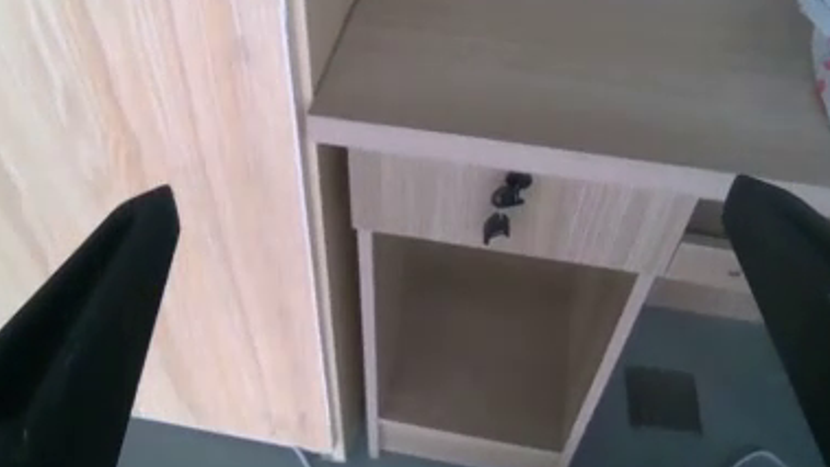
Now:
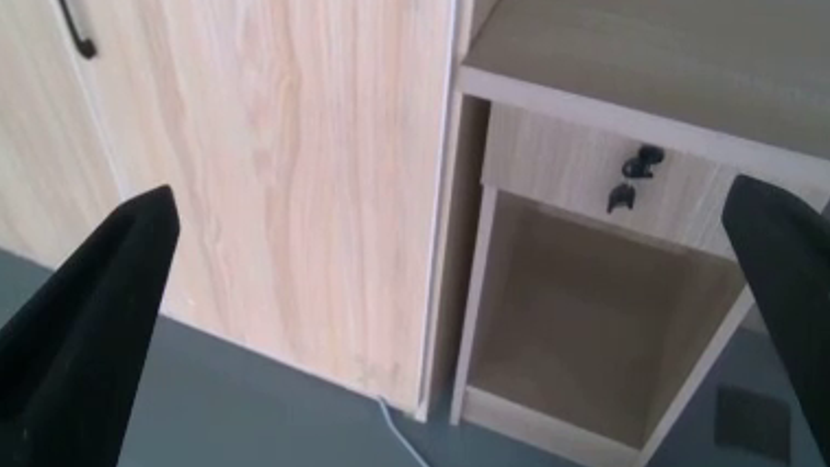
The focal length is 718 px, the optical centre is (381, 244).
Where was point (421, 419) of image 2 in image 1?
[340, 459]
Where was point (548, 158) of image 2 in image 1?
[416, 195]
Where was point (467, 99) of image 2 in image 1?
[322, 148]
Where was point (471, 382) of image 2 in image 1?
[384, 415]
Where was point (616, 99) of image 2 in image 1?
[473, 130]
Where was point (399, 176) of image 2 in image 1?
[266, 232]
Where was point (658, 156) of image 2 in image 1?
[525, 182]
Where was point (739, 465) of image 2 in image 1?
[655, 445]
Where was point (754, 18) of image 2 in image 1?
[599, 22]
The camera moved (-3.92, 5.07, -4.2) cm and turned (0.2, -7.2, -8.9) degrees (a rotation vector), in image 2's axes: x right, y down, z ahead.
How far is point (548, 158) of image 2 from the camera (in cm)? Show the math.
Match in image 1: (416, 195)
Lens distortion: small
Without the rotation = (416, 195) rotated by (-0.2, 7.2, 8.9) degrees = (514, 210)
Parallax in y = 210 - 158 = 52 px
Pixels from centre = 210 - 244 = -34 px
Depth = (focal length · move down - pixels from centre · move ahead) / parallax = (718 · 5.07 - (-34) · (-4.2)) / 52 = (3640.26 - 142.8) / 52 = 3497.46 / 52 = 67.3 cm
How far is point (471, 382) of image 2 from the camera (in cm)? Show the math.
Match in image 1: (384, 415)
Lens distortion: small
Without the rotation = (384, 415) rotated by (-0.2, 7.2, 8.9) degrees = (447, 424)
Parallax in y = 424 - 382 = 42 px
Pixels from centre = 424 - 244 = 180 px
Depth = (focal length · move down - pixels from centre · move ahead) / parallax = (718 · 5.07 - 180 · (-4.2)) / 42 = (3640.26 - (-756)) / 42 = 4396.26 / 42 = 104.7 cm
